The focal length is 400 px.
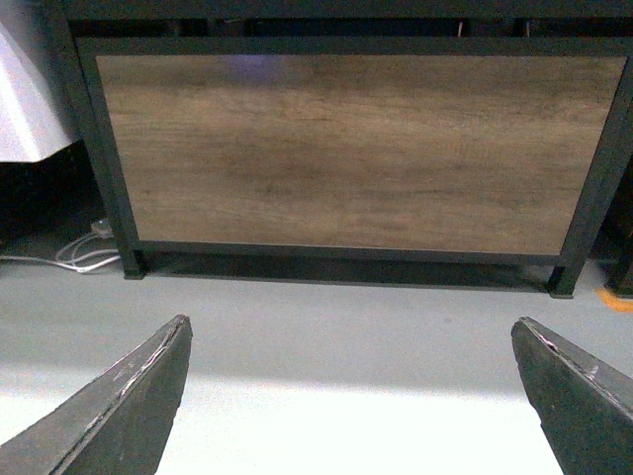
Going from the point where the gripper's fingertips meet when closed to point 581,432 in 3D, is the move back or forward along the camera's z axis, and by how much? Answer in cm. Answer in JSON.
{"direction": "back", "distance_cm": 2.3}

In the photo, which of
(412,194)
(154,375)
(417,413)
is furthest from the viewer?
(412,194)

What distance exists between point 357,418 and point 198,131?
593 mm

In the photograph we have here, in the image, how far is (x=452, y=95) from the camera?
27.09 inches

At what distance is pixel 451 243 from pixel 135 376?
0.83m

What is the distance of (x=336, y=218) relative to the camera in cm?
82.8

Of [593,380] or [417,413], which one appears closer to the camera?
[593,380]

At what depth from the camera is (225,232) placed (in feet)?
2.85

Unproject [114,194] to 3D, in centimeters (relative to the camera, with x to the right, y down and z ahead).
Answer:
(-43.6, -10.3, 84.3)

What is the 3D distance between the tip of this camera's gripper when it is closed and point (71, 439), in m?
0.06

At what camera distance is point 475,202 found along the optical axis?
2.587 ft

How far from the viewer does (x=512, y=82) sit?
2.209 ft

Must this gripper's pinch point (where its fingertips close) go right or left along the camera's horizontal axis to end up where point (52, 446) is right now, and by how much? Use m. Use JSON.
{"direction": "left", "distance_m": 0.048}

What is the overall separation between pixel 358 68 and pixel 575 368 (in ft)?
2.23

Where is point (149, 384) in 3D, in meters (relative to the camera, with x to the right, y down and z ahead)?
(-0.033, 0.028, 0.078)

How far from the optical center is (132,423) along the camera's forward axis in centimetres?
7.3

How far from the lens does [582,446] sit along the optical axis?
7.8 centimetres

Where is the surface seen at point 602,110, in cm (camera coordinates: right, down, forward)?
(50.3, -23.2, 68.6)

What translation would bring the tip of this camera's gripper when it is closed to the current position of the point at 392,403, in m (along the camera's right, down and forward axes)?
(0.122, 0.256, 0.578)

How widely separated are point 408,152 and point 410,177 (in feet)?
0.17

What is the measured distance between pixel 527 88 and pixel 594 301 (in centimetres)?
52.4

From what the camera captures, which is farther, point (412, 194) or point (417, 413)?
point (412, 194)

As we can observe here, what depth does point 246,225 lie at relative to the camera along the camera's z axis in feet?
2.81

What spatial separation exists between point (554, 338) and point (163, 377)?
0.09m

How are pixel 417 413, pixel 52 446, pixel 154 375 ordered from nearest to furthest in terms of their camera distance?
pixel 52 446
pixel 154 375
pixel 417 413

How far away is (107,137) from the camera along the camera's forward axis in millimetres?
773
